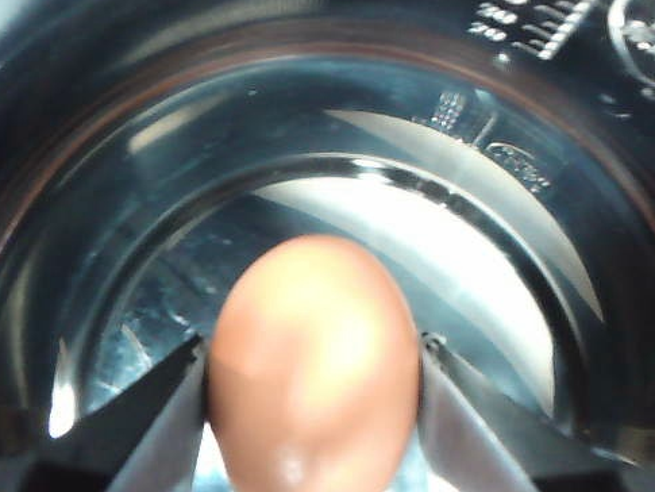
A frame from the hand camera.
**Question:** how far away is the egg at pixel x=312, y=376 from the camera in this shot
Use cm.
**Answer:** 10.6 cm.

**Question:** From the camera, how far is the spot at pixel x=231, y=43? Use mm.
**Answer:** 139 mm.

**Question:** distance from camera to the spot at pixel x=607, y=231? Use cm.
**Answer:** 16.0 cm.

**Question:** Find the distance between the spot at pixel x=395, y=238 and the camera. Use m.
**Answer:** 0.182 m.

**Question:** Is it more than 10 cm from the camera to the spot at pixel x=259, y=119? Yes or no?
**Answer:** Yes.

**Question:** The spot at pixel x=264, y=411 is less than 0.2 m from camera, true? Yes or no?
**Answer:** Yes.

